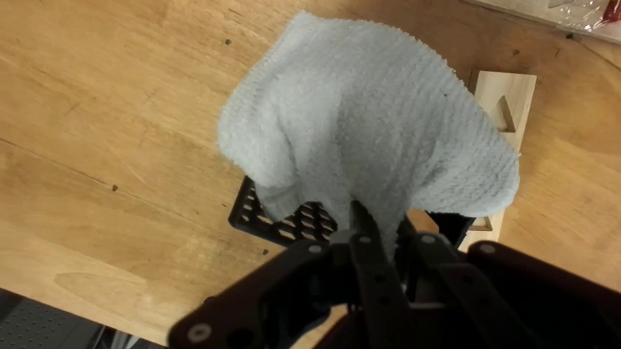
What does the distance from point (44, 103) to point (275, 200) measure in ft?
0.84

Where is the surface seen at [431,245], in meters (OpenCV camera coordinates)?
(0.042, 0.024, 0.125)

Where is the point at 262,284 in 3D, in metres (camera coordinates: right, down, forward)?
(-0.014, 0.031, 0.101)

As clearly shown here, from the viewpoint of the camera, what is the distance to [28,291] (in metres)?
0.36

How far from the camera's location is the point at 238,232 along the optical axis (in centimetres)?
34.8

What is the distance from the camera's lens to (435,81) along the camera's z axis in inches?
5.90

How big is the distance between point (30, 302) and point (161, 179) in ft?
3.17

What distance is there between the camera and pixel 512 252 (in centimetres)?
11.9

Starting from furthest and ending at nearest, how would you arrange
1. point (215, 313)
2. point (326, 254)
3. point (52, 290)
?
1. point (52, 290)
2. point (326, 254)
3. point (215, 313)

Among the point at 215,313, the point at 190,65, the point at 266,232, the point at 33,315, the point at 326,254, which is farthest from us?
the point at 33,315

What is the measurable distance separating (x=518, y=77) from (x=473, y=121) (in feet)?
0.64

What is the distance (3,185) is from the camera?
1.066 ft

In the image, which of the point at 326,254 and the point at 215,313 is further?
the point at 326,254

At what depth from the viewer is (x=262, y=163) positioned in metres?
0.17

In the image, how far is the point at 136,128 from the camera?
31.6cm

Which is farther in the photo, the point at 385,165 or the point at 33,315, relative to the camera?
the point at 33,315

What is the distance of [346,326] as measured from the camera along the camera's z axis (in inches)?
3.49

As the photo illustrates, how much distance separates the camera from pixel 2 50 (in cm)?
29.3

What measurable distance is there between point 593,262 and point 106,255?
1.638 feet

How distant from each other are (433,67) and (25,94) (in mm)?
333

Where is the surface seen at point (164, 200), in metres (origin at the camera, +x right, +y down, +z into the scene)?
(-0.139, 0.023, 0.336)

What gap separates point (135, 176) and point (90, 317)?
0.543ft

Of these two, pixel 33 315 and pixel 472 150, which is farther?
pixel 33 315
